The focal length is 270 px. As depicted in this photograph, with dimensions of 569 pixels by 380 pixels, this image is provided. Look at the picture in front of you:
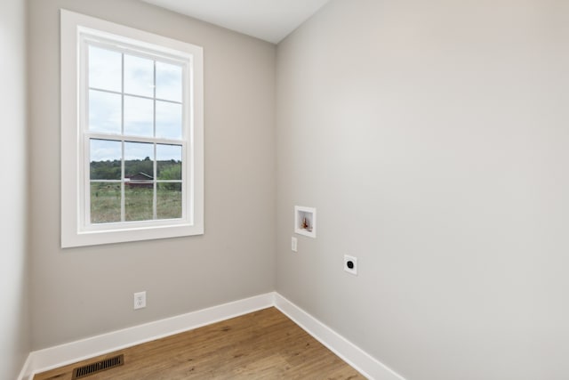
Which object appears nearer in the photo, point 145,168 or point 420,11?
point 420,11

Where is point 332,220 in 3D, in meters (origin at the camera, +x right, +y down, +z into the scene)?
(0.37, 0.23, 2.06)

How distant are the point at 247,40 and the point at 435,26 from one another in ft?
5.53

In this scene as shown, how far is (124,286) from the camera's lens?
204 cm

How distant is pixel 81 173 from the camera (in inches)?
76.0

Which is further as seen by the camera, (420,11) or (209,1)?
(209,1)

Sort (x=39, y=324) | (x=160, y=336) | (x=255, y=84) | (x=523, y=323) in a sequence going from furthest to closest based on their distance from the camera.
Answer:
(x=255, y=84) → (x=160, y=336) → (x=39, y=324) → (x=523, y=323)

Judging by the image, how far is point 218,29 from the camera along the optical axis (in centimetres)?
238

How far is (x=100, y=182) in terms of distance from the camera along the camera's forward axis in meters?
2.01

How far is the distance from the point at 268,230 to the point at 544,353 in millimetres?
2043

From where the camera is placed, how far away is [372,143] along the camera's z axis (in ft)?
5.74

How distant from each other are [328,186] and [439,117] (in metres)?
0.90

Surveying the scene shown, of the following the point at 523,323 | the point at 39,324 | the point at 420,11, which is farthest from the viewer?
the point at 39,324

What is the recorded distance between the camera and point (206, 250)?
7.84 ft

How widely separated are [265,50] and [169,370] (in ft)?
8.98

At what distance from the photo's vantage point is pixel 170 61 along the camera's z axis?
227 centimetres

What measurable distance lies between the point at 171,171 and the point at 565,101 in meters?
2.39

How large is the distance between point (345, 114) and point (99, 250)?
2.02 m

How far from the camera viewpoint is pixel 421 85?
1.47 metres

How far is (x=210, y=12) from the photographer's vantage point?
2.20 metres

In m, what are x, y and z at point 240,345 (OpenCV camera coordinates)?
(-0.34, 1.19, 2.08)

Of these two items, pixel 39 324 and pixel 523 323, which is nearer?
pixel 523 323

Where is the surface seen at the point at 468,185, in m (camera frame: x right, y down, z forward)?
(0.87, -0.02, 1.28)
